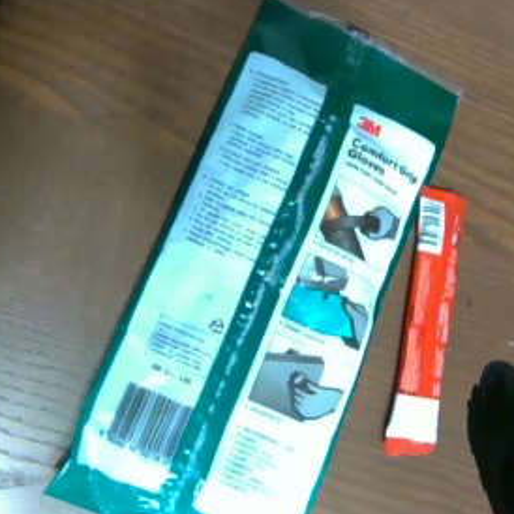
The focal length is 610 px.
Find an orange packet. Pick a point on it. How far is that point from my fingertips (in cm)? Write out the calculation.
Where the fingertips would meet: at (217, 394), depth ≈ 9.5 cm
Orange packet: at (441, 205), depth ≈ 37.3 cm
Forward = object depth - fingertip depth = 37.3 - 9.5 = 27.8 cm
Right of the fingertips ≈ 13.4 cm
Down from the fingertips ≈ -1.8 cm
Straight-line distance = sqrt(forward^2 + right^2 + down^2) = sqrt(27.8^2 + 13.4^2 + (-1.8)^2) = 30.9 cm
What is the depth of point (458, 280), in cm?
37.5
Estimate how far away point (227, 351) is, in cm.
32.7
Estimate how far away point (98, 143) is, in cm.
34.0
